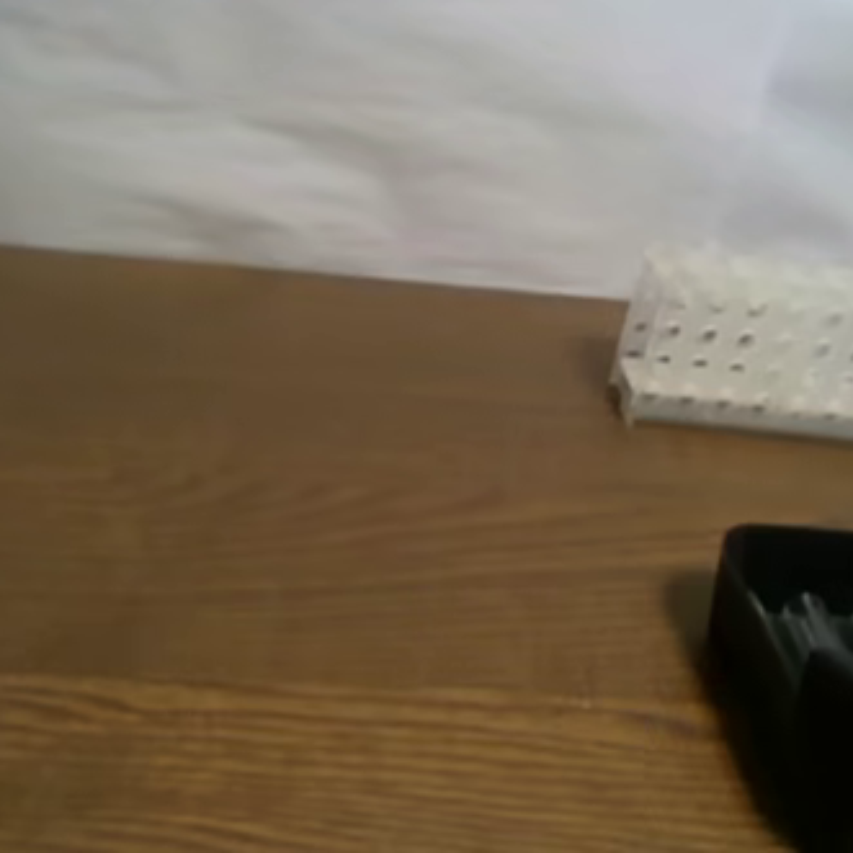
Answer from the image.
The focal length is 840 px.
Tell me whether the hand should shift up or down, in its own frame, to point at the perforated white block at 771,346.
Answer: It's down in the gripper's frame.
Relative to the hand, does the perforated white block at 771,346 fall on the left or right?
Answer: Easy: right.
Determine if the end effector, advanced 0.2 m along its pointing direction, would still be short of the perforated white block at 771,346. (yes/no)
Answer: Yes
